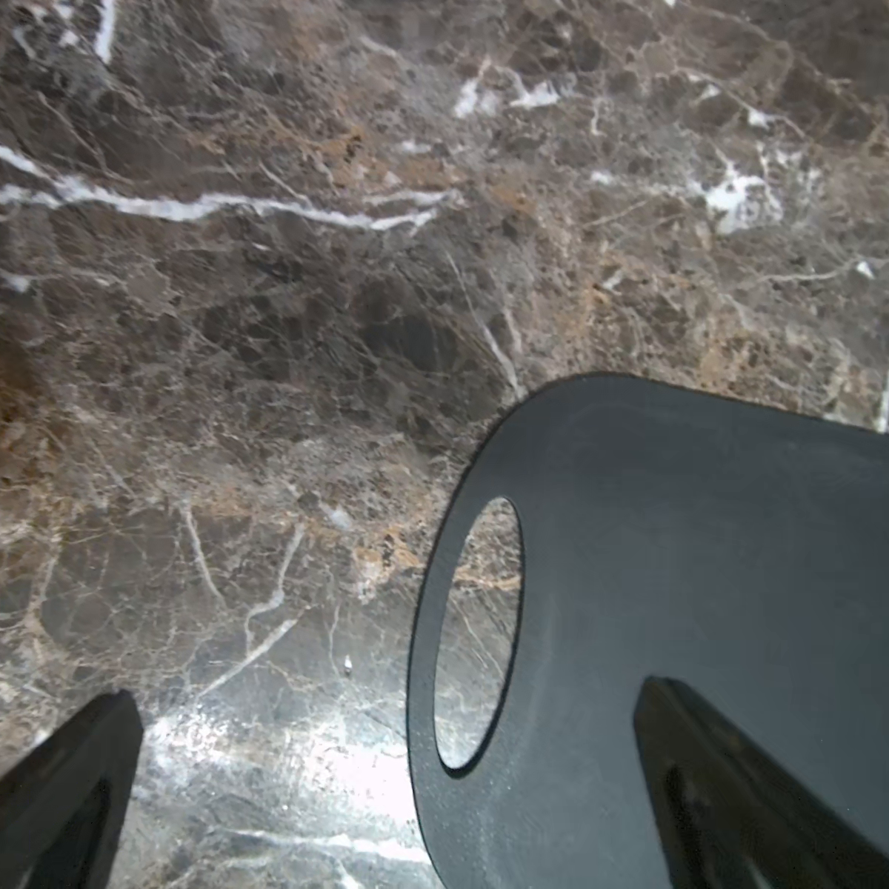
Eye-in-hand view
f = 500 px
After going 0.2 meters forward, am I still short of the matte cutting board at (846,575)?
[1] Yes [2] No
2
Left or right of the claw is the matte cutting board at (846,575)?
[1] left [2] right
2
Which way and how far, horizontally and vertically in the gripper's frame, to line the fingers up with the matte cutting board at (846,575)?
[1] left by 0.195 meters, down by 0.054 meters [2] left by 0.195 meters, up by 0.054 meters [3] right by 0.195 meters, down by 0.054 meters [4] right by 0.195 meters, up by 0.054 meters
3
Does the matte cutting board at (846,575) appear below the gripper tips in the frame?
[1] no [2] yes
1
